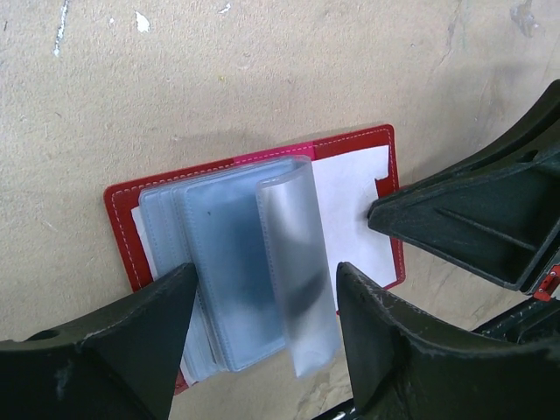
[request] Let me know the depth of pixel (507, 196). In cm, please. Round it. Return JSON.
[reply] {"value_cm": 16}
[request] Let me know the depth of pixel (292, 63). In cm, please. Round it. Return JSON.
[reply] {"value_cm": 17}
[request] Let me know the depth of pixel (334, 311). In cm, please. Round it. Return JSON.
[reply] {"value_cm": 16}
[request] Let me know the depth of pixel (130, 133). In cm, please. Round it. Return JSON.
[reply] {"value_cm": 14}
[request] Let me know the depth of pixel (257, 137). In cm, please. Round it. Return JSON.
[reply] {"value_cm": 17}
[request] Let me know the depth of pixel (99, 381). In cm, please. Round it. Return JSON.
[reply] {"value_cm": 7}
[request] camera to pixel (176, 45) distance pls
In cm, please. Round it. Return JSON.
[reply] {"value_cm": 14}
